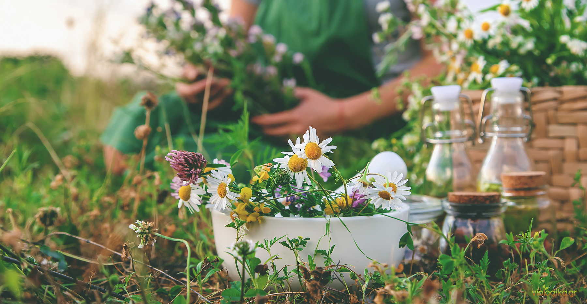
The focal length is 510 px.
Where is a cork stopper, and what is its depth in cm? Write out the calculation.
Pixel: (474, 197)
Opposite edges: (447, 197), (500, 198)
Span in pixels = √((500 - 447)² + (198 - 197)²) = 53 px
True span ≈ 5.1 cm
Distance from the camera = focal length × true span / span in pixels = 510 × 5.1 / 53 = 49.1 cm
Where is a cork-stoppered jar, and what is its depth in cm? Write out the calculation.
Pixel: (475, 223)
Opposite edges: (457, 192), (499, 267)
Span in pixels = √((499 - 457)² + (267 - 192)²) = 86 px
True span ≈ 8.4 cm
Distance from the camera = focal length × true span / span in pixels = 510 × 8.4 / 86 = 49.8 cm
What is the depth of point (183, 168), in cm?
40.6
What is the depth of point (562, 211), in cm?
63.6
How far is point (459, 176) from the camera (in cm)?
58.4
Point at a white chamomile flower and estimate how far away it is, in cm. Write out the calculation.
Pixel: (294, 165)
Opposite edges: (289, 141), (308, 184)
Span in pixels = √((308 - 289)² + (184 - 141)²) = 47 px
True span ≈ 3.8 cm
Distance from the camera = focal length × true span / span in pixels = 510 × 3.8 / 47 = 41.2 cm
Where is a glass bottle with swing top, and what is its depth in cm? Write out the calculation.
Pixel: (504, 132)
Opposite edges: (497, 190), (511, 77)
Span in pixels = √((511 - 497)² + (190 - 77)²) = 114 px
True span ≈ 13.2 cm
Distance from the camera = focal length × true span / span in pixels = 510 × 13.2 / 114 = 59.1 cm
